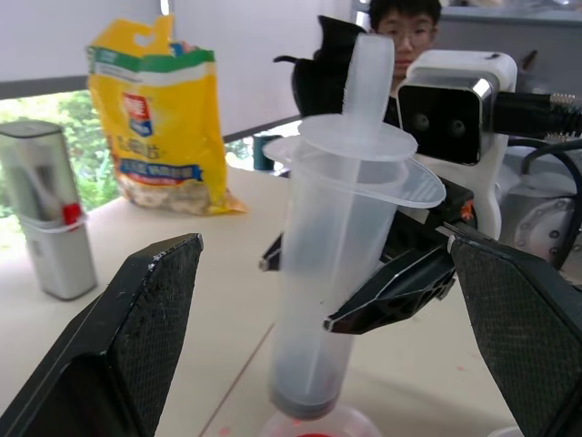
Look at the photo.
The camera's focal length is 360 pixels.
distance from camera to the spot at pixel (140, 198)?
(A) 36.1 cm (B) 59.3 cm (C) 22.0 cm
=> B
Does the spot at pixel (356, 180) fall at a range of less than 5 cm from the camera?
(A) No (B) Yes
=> A
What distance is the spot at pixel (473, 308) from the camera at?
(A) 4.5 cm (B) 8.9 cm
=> B
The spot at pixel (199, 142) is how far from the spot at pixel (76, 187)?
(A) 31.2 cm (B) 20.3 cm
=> B
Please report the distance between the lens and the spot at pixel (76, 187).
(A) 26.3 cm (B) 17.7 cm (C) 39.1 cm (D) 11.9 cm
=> C
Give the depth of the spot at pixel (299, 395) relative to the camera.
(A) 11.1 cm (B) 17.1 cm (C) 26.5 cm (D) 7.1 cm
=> B
